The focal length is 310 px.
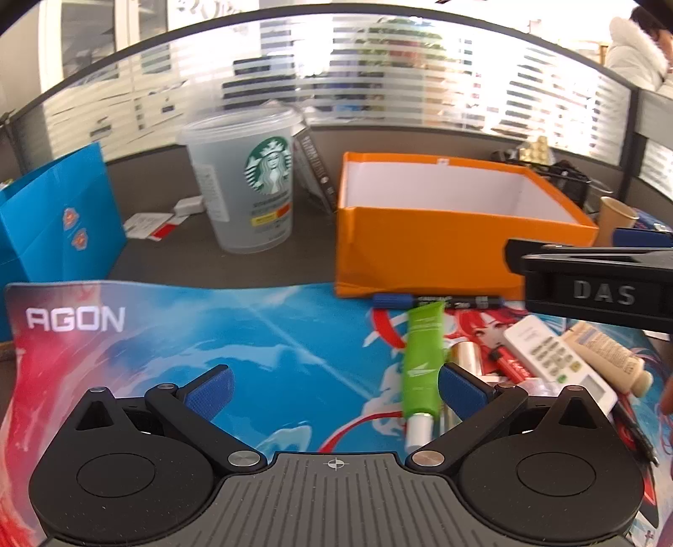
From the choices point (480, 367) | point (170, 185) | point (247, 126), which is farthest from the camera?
point (170, 185)

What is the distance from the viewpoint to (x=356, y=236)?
28.9 centimetres

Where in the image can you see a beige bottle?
[610,358]

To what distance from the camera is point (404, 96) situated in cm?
45.2

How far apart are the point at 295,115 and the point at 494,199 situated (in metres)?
0.329

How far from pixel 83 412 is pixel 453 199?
1.638 feet

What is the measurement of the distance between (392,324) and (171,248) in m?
0.358

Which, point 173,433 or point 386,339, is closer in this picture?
point 173,433

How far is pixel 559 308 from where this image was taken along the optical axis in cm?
10.4

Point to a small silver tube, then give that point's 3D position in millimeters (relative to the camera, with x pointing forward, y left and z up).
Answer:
[467,356], at (234, -105, -53)

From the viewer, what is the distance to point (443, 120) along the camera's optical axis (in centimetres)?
47.5

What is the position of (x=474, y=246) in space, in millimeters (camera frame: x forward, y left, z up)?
(280, -132, 42)

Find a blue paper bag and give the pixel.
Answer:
(59, 219)

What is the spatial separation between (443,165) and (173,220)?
0.477 m

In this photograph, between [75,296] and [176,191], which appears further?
[176,191]

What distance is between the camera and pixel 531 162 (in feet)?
1.519

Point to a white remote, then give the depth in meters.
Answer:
[555, 358], 0.237 meters

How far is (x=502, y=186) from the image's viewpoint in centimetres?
42.9

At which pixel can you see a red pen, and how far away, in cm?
(511, 364), 24.7 cm

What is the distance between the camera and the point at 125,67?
0.374m

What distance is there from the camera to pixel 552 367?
0.230 meters

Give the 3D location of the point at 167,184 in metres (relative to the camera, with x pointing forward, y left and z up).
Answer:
(0.534, 0.338, 0.210)

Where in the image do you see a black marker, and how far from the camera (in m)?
(433,301), 0.313 m
